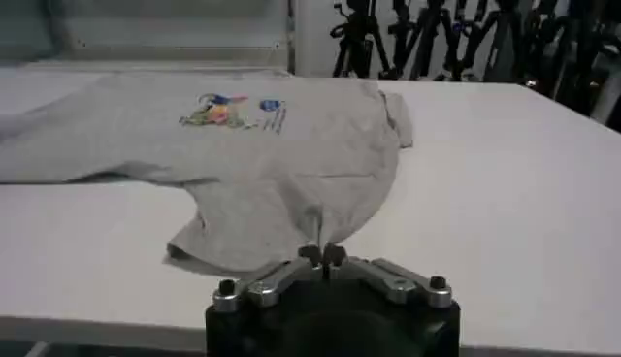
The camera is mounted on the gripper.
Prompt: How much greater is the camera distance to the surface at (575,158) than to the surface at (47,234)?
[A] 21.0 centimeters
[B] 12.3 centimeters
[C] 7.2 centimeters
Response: B

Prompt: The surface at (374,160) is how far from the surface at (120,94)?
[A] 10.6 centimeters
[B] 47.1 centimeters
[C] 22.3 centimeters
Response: B

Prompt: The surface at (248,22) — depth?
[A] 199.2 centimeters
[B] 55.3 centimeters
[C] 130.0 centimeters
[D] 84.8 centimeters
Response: C

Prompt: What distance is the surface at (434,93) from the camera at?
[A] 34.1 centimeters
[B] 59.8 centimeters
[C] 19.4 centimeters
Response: B

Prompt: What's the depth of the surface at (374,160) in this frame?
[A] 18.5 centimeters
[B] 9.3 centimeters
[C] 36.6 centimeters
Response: C

